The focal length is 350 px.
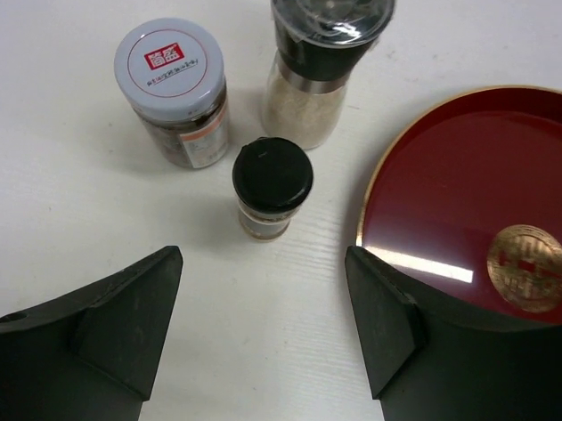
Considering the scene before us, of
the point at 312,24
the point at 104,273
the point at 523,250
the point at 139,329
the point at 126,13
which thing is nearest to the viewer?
the point at 139,329

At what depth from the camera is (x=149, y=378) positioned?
0.112 metres

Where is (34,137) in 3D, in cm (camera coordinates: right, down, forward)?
(-20.0, -5.9, 27.5)

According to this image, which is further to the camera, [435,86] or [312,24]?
[435,86]

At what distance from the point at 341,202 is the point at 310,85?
107 mm

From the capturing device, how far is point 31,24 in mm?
297

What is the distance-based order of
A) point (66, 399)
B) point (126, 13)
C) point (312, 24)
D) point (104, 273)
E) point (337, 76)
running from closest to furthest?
point (66, 399) → point (312, 24) → point (337, 76) → point (104, 273) → point (126, 13)

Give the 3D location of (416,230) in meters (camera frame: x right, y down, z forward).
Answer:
(0.109, 0.016, 0.282)

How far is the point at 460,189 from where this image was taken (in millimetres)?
294

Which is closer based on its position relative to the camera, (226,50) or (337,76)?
(337,76)

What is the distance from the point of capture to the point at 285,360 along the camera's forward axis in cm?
25.3

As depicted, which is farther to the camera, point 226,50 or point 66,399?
point 226,50

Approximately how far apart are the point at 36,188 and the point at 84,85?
3.72 inches

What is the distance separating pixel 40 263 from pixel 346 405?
24.9cm

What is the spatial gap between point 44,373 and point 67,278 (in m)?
0.224

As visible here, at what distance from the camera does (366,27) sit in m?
0.170

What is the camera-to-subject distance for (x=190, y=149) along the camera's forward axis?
24.1 centimetres

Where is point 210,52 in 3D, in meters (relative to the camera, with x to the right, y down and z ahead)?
(-0.041, -0.092, 0.201)

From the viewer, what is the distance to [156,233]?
266mm

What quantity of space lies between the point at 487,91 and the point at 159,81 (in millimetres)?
262

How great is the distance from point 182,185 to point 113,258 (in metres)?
0.076

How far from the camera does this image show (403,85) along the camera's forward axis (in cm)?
31.6

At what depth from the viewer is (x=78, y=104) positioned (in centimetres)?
28.4
